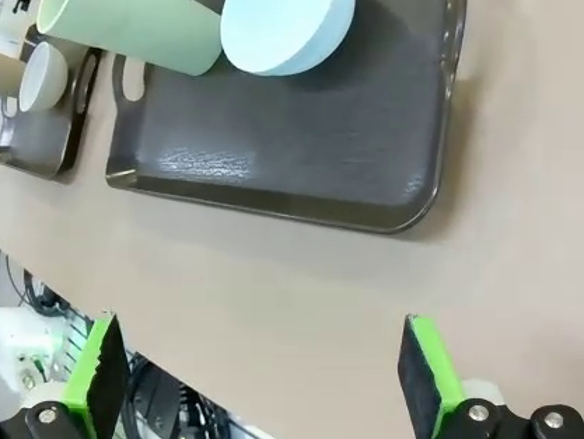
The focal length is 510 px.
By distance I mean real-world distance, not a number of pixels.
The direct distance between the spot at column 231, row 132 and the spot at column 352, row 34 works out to 137 millimetres.
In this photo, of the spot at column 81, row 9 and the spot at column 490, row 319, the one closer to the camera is the spot at column 490, row 319.
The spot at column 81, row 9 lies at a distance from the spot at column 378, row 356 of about 327 millimetres.
